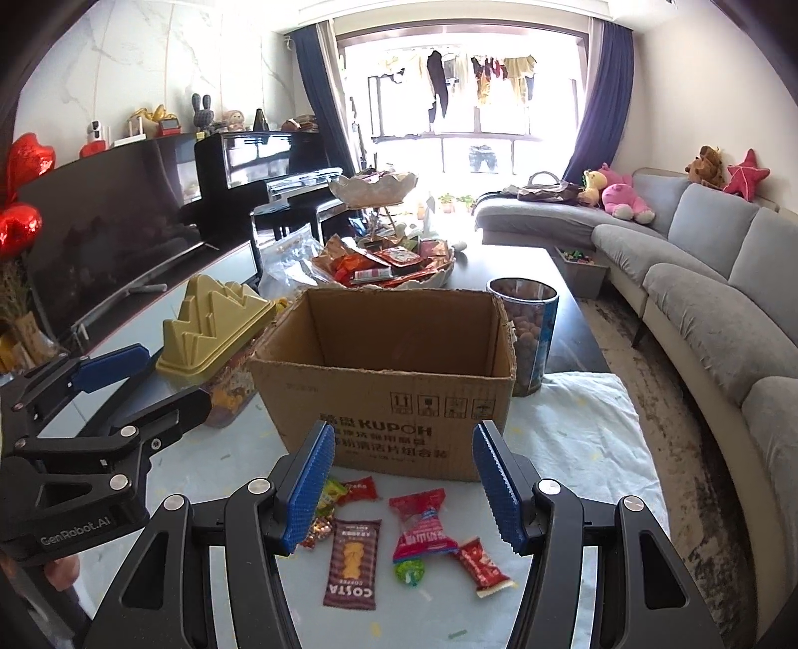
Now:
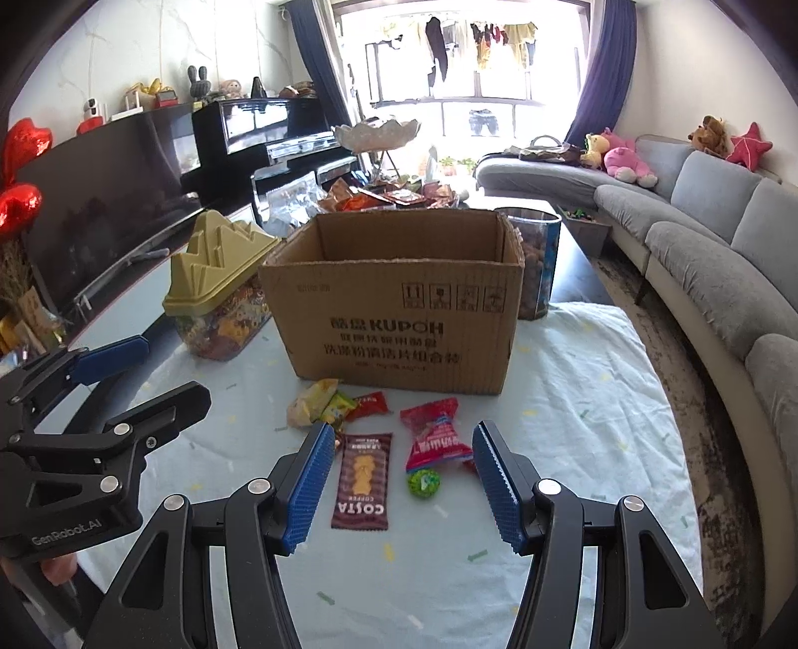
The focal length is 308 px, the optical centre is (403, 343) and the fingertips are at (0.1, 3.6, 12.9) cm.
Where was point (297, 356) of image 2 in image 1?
[289, 439]
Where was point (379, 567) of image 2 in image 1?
[367, 641]
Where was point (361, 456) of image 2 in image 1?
[351, 543]
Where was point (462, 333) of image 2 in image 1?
[450, 435]
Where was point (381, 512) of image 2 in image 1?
[369, 595]
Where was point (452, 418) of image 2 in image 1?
[438, 509]
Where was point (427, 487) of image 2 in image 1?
[412, 579]
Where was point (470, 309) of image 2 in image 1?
[458, 416]
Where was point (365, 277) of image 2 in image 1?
[353, 384]
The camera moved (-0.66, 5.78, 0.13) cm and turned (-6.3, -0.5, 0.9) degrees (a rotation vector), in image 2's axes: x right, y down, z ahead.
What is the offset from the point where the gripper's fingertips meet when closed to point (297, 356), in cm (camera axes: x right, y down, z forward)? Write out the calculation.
In image 1: (289, 439)
Lens distortion: too large to triangulate
Depth ≈ 31.5 cm
Right of the camera ≈ -11.3 cm
Down from the camera ≈ 1.4 cm
From the fingertips = (right, down, depth) - fingertips = (-11.3, 1.4, 31.5) - (0.1, 3.6, 12.9) = (-11.4, -2.2, 18.6) cm
Between the fingers? no
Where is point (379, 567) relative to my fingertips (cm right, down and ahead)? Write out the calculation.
In image 1: (367, 641)
Lens distortion: too large to triangulate
Depth ≈ 18.3 cm
Right of the camera ≈ -1.7 cm
Down from the camera ≈ 16.5 cm
From the fingertips = (right, down, depth) - fingertips = (-1.7, 16.5, 18.3) - (0.1, 3.6, 12.9) = (-1.8, 12.9, 5.4) cm
Between the fingers? no
